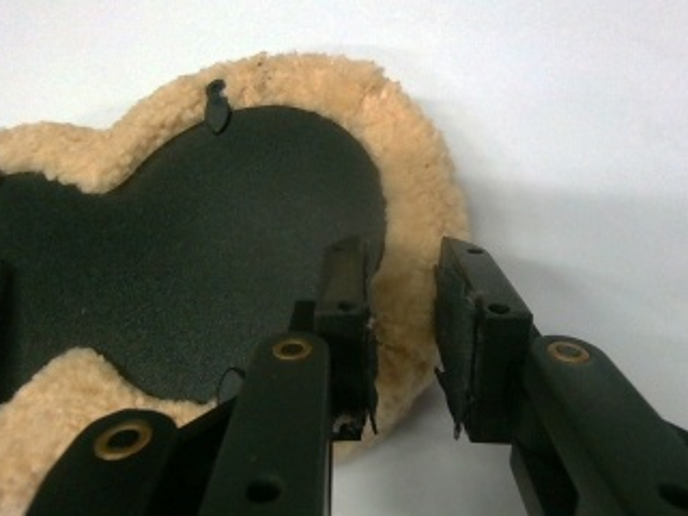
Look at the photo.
Between pixel (637, 370) and pixel (226, 35), the nearer to the camera turns out to be pixel (637, 370).
The camera is separated from pixel (209, 41) by 21.4cm.
As for pixel (155, 398) and pixel (46, 82), the farther away is pixel (46, 82).
The direct distance between pixel (226, 35) and pixel (46, 82) works out to 9.8cm.
In this image, the depth of pixel (93, 153) is roughly 17.7cm.
